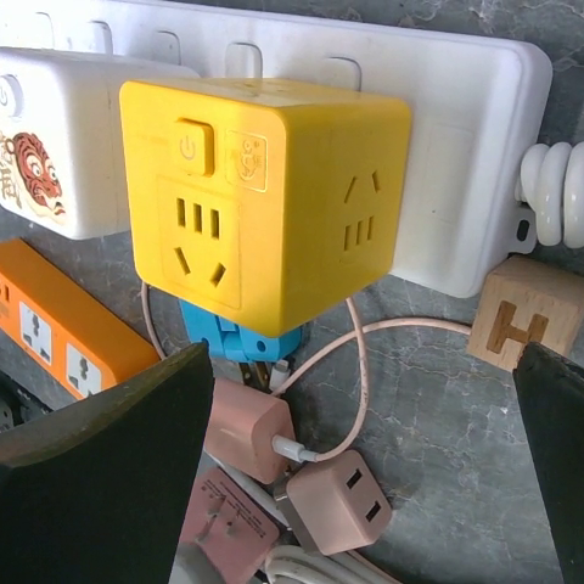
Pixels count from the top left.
Input: Pulling the white power strip to centre it in the picture: is the leading edge its left or right side?
Output: Left
Input: Which one, the white power strip or the yellow cube adapter, is not the rightmost of the two?
Output: The yellow cube adapter
